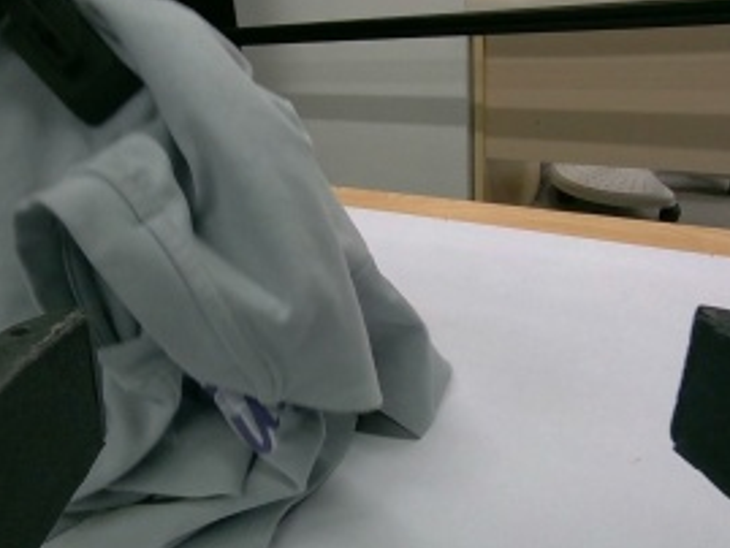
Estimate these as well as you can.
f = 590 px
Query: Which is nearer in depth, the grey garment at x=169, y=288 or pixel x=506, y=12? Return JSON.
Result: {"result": "grey garment at x=169, y=288"}
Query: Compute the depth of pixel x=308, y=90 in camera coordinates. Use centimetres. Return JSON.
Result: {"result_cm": 170.9}
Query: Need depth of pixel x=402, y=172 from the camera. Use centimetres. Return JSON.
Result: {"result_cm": 169.8}
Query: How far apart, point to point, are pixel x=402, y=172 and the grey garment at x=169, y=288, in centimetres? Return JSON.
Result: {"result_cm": 156.3}
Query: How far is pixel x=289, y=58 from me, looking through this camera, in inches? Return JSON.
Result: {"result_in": 66.7}
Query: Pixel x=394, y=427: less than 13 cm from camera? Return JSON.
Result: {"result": false}
